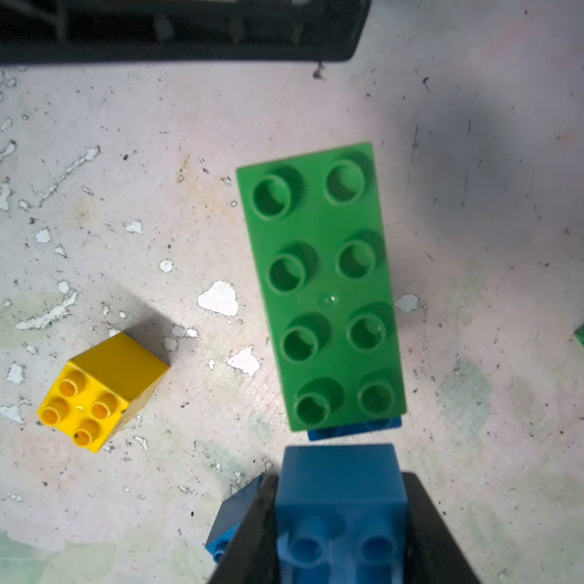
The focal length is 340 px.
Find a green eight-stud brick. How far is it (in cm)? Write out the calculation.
Pixel: (324, 285)
Endpoints: (263, 304), (390, 283)
Apparent span = sqrt((390 - 263)^2 + (304 - 283)^2) = 129 px
True span ≈ 3.1 cm
Depth = focal length * true span / apparent span = 340 * 3.1 / 129 = 8.2 cm
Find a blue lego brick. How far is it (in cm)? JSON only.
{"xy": [339, 503], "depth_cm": 7.6}
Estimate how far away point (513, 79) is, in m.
0.160
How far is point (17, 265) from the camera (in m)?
0.178
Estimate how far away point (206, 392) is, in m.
0.193
